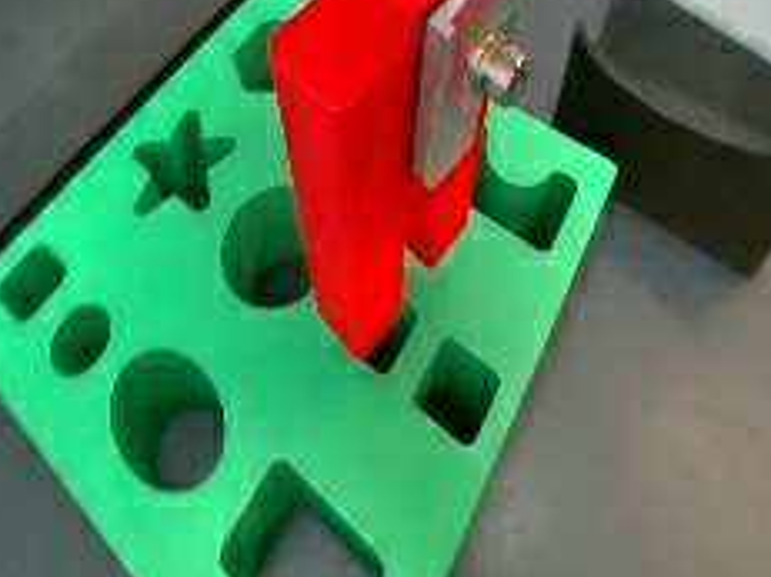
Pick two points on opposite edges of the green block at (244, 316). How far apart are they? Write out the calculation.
Real size ≈ 23.4 cm
Edge pixels: (46, 207), (497, 455)
Size in pixels = √((497 − 46)² + (455 − 207)²) = 515 px
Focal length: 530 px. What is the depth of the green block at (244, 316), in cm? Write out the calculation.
Depth = focal length × real size ÷ size in pixels = 530 × 23.4 ÷ 515 = 24.1 cm
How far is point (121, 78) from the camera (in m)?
0.36
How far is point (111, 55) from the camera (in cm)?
35.7
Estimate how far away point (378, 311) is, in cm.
17.8
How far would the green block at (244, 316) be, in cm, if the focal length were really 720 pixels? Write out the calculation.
Depth = focal length × real size ÷ size in pixels = 720 × 23.4 ÷ 515 = 32.7 cm
